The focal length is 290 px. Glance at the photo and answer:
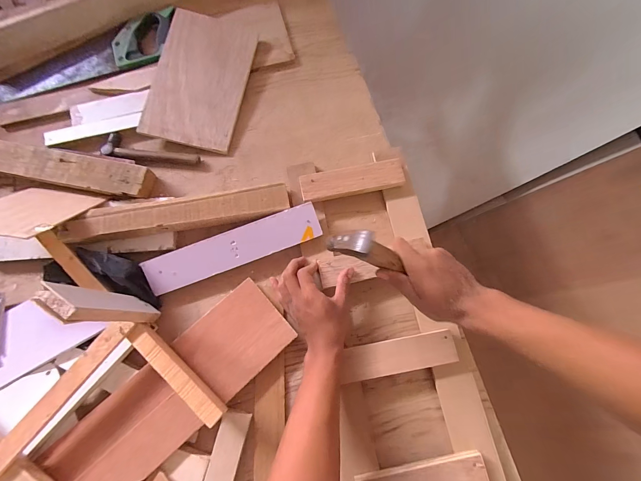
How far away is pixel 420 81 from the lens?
3.702 ft

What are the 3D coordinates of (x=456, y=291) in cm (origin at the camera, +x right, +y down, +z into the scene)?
(16.8, 6.3, 36.1)

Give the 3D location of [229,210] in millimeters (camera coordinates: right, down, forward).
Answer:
(-157, -52, 506)

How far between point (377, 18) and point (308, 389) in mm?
1357

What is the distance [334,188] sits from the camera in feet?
1.76

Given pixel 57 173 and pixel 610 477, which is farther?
pixel 610 477

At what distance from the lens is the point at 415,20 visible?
108.5cm

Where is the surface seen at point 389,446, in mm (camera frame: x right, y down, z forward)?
(108, 322, 458)

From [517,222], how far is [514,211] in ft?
0.12

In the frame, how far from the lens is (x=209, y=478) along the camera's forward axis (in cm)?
43.5

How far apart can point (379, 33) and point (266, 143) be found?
37.50 inches

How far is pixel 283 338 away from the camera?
479 millimetres

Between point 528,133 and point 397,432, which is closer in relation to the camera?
point 397,432

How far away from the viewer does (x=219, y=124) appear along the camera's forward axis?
0.58m

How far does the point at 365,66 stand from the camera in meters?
1.27

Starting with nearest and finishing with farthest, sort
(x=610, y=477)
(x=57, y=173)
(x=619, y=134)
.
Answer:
(x=57, y=173) < (x=619, y=134) < (x=610, y=477)

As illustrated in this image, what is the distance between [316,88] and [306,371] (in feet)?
1.83

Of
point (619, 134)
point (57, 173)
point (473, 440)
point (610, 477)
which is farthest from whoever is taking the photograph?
point (610, 477)

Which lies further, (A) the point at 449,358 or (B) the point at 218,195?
(B) the point at 218,195

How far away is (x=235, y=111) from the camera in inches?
23.36

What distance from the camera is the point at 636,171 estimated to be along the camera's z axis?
711 mm

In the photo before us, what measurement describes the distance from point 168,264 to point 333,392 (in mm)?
337

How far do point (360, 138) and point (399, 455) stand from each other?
1.823 ft
